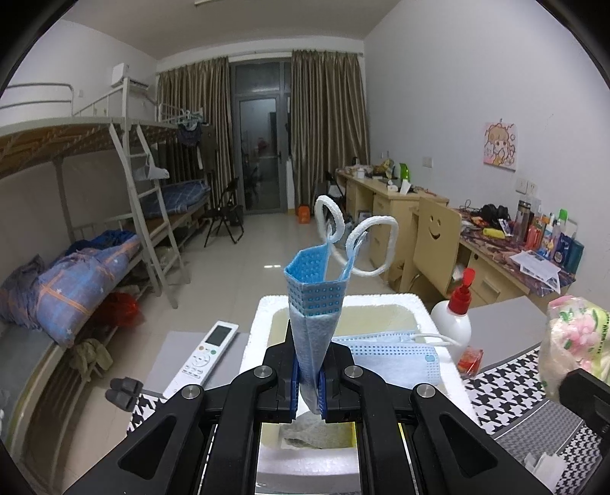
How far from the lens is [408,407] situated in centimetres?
6.1

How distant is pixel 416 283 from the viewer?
1391 millimetres

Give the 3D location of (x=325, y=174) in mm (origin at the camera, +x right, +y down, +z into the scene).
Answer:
(253, -1188, 2921)

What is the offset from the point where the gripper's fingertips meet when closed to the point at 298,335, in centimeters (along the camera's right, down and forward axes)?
(-0.2, -1.3, -5.9)

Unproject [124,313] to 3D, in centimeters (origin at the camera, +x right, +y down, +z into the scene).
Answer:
(-126.7, 33.9, 124.7)

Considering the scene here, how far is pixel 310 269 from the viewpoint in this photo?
0.227 ft

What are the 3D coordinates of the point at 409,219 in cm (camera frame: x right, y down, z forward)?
(78.5, -35.0, 165.1)

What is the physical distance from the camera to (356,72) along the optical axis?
2668 mm

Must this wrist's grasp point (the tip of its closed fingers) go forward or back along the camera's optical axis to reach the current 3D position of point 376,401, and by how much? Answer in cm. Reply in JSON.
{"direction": "back", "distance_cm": 7.0}

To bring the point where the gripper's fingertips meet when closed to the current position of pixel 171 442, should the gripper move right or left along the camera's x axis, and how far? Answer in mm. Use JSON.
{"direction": "left", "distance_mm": 35}

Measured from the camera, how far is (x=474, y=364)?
28.7cm

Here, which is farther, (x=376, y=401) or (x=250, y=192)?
(x=250, y=192)

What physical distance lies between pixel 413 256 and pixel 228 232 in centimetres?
245.7

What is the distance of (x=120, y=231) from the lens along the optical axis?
1.347m

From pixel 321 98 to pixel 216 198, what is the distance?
223.9cm

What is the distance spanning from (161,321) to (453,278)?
1.880m

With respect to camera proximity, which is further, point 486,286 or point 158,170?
point 158,170

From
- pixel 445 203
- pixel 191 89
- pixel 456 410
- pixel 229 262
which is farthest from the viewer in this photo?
pixel 191 89

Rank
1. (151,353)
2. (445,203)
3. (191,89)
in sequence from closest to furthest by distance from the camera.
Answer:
(151,353) → (445,203) → (191,89)

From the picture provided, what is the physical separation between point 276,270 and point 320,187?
159.6cm

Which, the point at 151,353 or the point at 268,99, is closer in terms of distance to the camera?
the point at 151,353

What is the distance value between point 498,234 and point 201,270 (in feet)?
7.706

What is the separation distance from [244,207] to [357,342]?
3.883m

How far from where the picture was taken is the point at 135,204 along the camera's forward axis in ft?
4.000

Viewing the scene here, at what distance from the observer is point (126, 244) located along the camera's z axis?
1.280 m

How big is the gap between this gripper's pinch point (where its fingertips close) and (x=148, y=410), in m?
0.324

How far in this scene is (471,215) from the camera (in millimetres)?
1106
